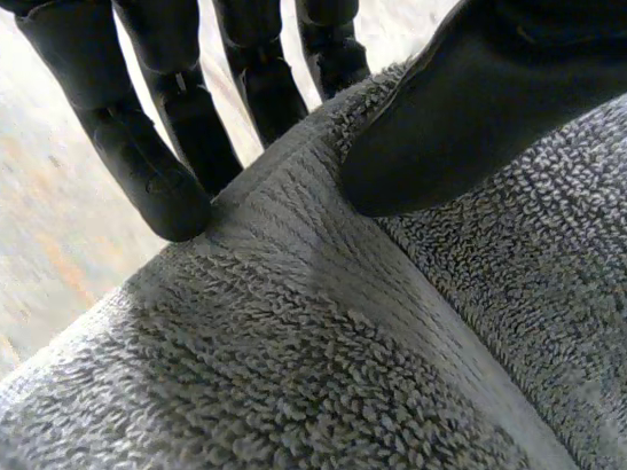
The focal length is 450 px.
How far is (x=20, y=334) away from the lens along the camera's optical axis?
58.8 cm

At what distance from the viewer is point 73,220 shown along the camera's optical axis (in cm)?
62.2

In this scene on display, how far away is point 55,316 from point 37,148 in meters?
0.239

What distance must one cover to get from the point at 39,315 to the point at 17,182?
0.188 m

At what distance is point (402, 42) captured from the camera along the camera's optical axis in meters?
0.756

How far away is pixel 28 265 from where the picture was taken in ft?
1.983

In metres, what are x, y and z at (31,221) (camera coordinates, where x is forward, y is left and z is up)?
(0.613, 0.390, 0.018)

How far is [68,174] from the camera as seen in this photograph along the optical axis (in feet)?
2.065

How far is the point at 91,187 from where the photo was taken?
632 mm

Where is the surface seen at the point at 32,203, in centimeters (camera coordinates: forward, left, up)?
(61.6, 39.1, 4.4)

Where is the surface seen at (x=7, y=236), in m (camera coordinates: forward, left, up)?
(0.606, 0.419, -0.002)

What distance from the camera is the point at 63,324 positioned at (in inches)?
23.67

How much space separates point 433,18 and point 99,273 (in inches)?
26.55

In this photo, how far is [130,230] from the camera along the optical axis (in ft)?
2.071

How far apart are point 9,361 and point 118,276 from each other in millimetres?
177

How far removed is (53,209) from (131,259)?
0.129 metres

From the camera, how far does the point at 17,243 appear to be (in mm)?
607

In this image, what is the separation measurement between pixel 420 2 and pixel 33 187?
0.679 meters
